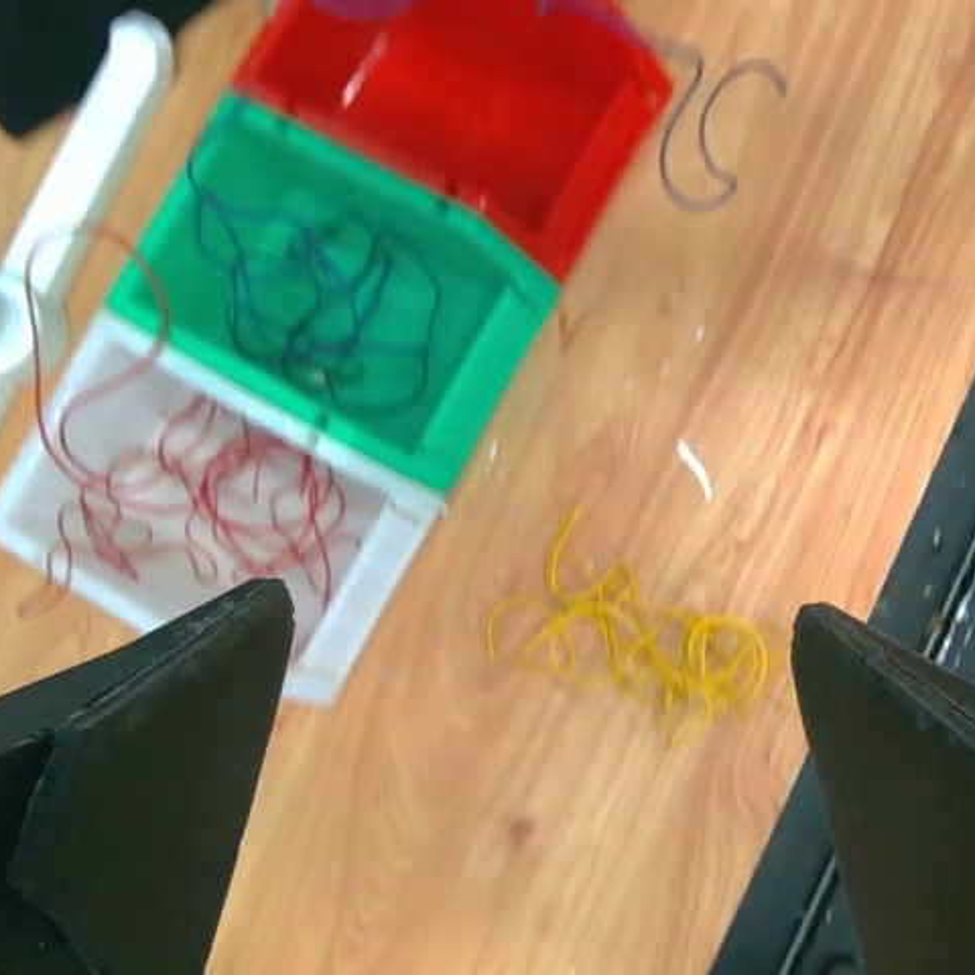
Which way, up or down in the image, would the red plastic bin located at (498,96) have to slide to end up at the white plastic bin located at (187,567)?
down

Taking the white plastic bin located at (187,567) as the fixed target, in which direction, right or left, must the red plastic bin located at (498,96) travel within the frame?
left

To bring the white plastic bin located at (187,567) to the green plastic bin located at (397,405), is the motion to the right or to the left in the image?
right

if the fingers only open to 0.2 m, is the green plastic bin located at (397,405) too wide for them? Reply YES or NO.
NO

